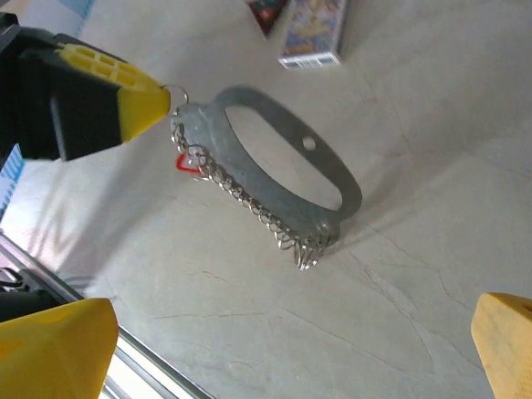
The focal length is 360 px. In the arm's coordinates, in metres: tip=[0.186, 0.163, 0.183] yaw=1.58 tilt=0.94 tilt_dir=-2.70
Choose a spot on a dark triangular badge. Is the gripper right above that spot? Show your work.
Dark triangular badge: pixel (266, 8)
Going straight down, the gripper lands at: (426, 316)
Offset right in the picture ≈ -0.122 m
Offset up in the picture ≈ 0.321 m
Picture right, in the arm's axes = (cos(yaw), sin(yaw)) = (cos(1.58), sin(1.58)) = (-0.009, 1.000)
Picture up, in the arm's axes = (-sin(yaw), cos(yaw)) = (-1.000, -0.009)
Move = offset right * picture right + offset up * picture up = -0.122 * (-0.009, 1.000) + 0.321 * (-1.000, -0.009) = (-0.320, -0.125) m
Goal = tip + move = (0.186, 0.163) + (-0.320, -0.125) = (-0.134, 0.038) m
Length of the move = sqrt((-0.320)^2 + (-0.125)^2) = 0.344 m
Lined up (within 0.02 m)? 0.344 >= 0.02, so no
